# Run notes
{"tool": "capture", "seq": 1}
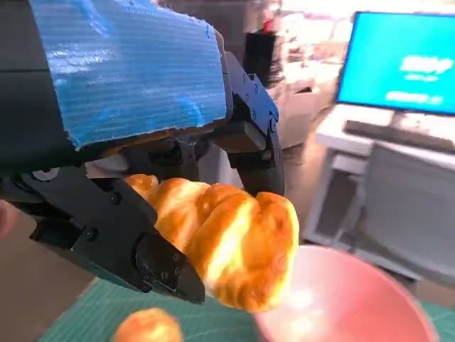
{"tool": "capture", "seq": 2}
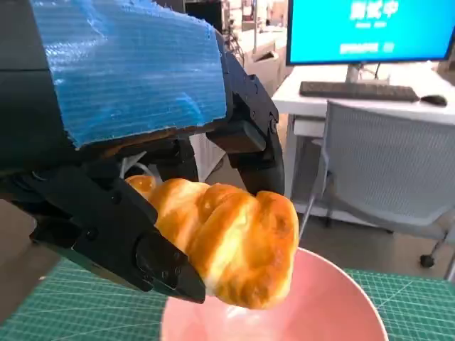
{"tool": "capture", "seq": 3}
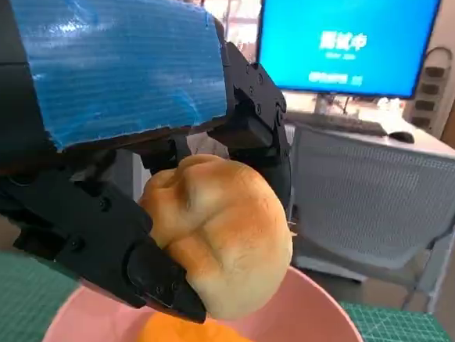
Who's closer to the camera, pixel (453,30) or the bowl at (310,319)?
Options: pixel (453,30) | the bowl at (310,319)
the bowl at (310,319)
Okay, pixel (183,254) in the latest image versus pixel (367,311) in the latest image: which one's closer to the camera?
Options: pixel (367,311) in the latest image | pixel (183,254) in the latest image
pixel (183,254) in the latest image
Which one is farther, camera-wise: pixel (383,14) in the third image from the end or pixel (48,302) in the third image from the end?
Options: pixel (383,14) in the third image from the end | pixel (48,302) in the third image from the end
pixel (48,302) in the third image from the end
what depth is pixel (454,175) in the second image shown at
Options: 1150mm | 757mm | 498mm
757mm
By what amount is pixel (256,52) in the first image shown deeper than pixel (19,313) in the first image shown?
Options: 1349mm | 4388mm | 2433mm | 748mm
748mm
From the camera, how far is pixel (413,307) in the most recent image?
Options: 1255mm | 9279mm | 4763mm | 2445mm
1255mm
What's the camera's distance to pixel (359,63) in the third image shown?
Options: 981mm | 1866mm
981mm
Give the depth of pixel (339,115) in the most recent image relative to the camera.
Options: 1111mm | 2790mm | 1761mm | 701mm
1111mm
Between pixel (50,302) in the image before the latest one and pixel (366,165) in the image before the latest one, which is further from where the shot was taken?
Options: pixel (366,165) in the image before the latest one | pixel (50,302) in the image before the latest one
pixel (366,165) in the image before the latest one
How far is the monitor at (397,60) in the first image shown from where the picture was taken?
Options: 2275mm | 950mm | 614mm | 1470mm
950mm
